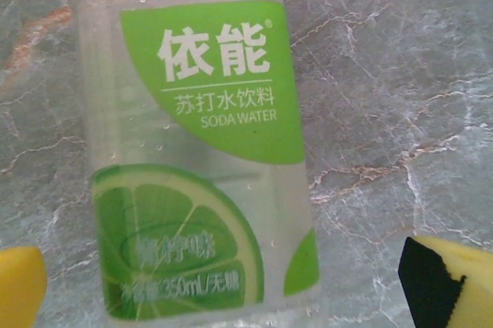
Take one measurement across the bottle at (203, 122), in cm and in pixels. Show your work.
Actual size ≈ 5.3 cm
Opposite edges: (86, 135), (298, 112)
Size in pixels = √((298 − 86)² + (135 − 112)²) = 213 px
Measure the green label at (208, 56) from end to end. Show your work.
Actual size ≈ 3.4 cm
Opposite edges: (203, 4), (219, 149)
Size in pixels = √((219 − 203)² + (149 − 4)²) = 146 px
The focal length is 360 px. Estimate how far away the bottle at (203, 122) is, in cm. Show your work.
Depth = focal length × actual size / size in pixels = 360 × 5.3 / 213 = 9.0 cm
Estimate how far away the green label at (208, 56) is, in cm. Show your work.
Depth = focal length × actual size / size in pixels = 360 × 3.4 / 146 = 8.4 cm
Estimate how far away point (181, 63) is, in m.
0.08
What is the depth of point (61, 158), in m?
0.13
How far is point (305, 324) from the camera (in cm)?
8.6
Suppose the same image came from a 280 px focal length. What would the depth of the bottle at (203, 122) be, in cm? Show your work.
Depth = focal length × actual size / size in pixels = 280 × 5.3 / 213 = 7.0 cm
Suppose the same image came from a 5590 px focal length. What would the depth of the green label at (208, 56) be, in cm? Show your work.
Depth = focal length × actual size / size in pixels = 5590 × 3.4 / 146 = 130.2 cm
